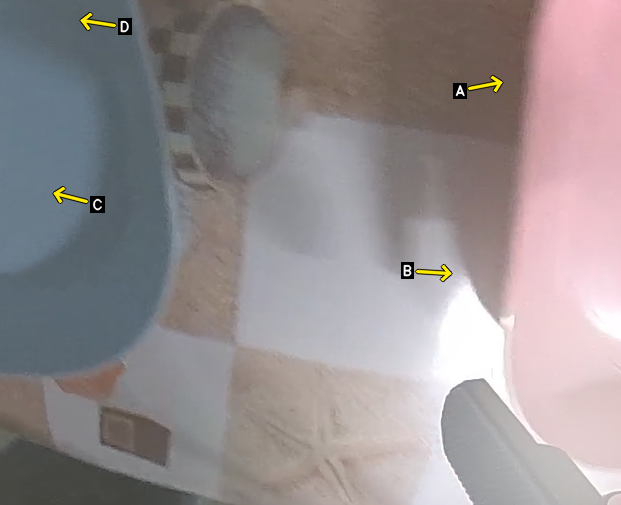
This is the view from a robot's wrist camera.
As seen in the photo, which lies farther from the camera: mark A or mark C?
mark C
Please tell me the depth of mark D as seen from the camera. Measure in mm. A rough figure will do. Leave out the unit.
154
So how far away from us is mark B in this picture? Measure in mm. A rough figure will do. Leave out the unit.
172
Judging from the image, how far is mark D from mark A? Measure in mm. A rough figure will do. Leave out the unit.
122
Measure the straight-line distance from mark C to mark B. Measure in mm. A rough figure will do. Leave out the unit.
129
